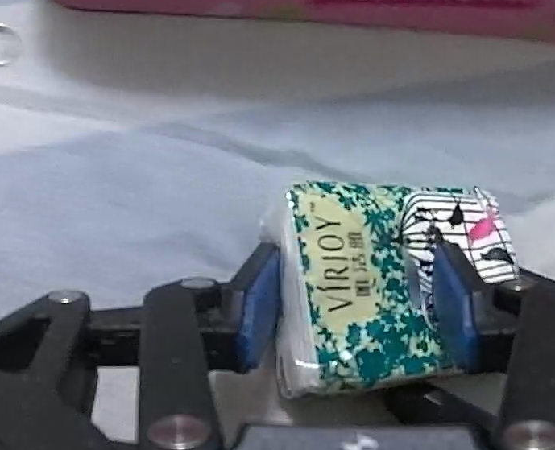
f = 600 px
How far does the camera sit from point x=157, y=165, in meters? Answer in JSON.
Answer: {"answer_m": 0.158}
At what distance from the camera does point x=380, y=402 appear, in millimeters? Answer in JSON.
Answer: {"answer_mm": 149}
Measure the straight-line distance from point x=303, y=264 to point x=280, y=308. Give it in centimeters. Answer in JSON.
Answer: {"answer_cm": 1.2}
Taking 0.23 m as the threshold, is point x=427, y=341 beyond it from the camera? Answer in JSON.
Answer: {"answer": false}
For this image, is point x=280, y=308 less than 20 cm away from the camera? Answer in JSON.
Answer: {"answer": true}
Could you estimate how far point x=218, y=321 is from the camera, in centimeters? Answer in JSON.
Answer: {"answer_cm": 10.6}
